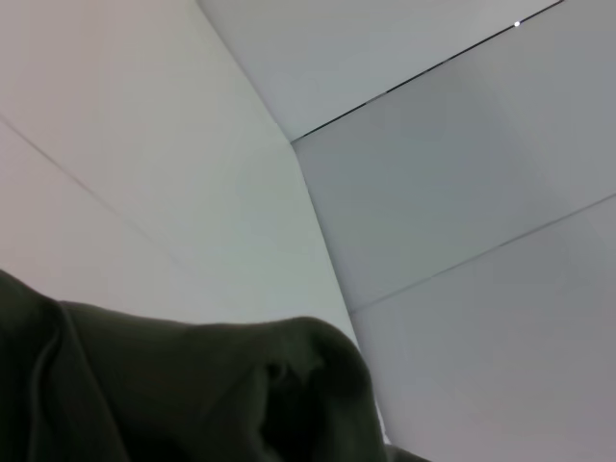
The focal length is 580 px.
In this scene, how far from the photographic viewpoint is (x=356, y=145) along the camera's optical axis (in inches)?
42.14

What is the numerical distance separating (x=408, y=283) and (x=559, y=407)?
0.269 meters

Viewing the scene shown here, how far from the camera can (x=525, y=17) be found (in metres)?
1.031

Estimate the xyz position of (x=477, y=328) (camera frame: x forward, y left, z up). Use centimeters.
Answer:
(82.7, -24.8, -13.1)

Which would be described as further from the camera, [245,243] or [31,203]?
[245,243]

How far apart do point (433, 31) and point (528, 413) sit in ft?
2.092

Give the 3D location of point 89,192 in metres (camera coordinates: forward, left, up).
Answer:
(0.338, 0.121, 0.024)

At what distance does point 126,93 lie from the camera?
460 mm

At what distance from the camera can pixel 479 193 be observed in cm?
92.1

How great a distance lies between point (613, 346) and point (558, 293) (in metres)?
0.096

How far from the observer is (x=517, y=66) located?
0.995 metres

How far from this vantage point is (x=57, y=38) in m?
0.392

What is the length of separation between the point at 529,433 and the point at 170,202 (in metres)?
0.555

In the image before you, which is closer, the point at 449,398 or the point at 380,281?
the point at 449,398

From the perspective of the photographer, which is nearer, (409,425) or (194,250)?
(194,250)

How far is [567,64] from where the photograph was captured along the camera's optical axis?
37.58 inches

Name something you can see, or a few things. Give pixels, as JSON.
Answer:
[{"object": "shirt", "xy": [193, 395]}]

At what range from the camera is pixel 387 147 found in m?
1.038
